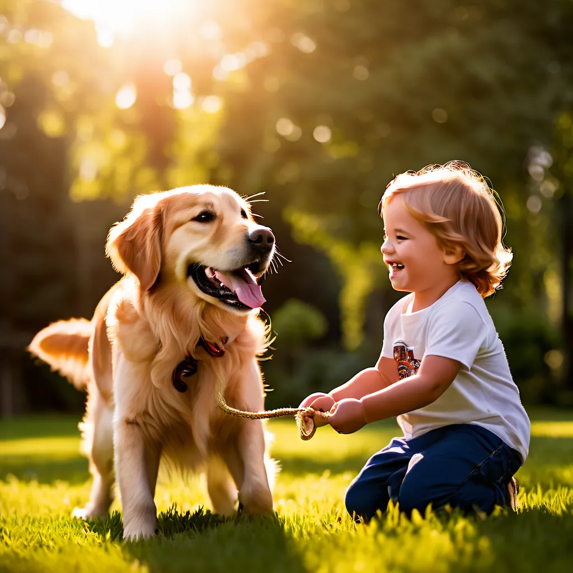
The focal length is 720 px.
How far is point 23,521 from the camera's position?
11.5 feet

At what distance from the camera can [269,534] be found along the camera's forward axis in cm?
251

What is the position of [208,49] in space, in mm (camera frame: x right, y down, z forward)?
(-1947, -5954, 18031)

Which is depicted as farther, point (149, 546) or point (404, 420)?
point (404, 420)

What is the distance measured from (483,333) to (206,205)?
1463mm

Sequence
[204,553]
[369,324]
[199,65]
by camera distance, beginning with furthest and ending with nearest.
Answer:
[369,324], [199,65], [204,553]

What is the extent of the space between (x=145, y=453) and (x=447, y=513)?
4.67 ft

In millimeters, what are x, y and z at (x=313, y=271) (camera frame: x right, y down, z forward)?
(859, -479, 23203)

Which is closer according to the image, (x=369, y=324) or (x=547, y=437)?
(x=547, y=437)

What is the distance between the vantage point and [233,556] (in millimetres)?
2182

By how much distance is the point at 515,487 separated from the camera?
2926 mm

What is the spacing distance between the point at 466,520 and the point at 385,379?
0.88 metres

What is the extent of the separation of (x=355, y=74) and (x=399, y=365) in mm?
13177

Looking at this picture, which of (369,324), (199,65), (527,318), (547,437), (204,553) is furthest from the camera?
(369,324)

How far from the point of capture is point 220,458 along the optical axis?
3.44 meters

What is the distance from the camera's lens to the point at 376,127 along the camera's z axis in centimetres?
1502

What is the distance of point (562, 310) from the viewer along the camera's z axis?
18578mm

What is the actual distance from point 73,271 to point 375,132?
8.78m

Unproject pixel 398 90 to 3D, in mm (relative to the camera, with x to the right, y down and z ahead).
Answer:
(2165, -3805, 13922)

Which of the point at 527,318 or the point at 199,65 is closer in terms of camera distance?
the point at 527,318

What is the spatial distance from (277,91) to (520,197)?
6.28 m

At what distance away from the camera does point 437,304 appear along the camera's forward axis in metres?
2.71

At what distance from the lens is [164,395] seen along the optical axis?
3.22m
